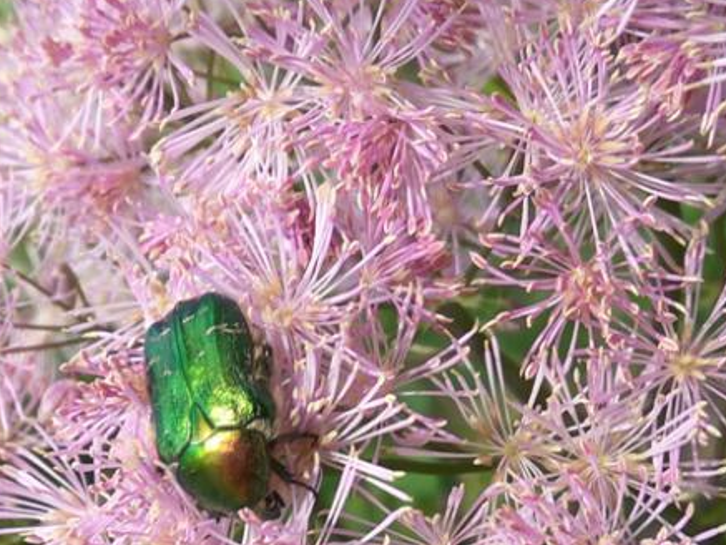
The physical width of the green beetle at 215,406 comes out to 0.009 m.
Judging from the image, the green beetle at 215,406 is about 0.016 m long.
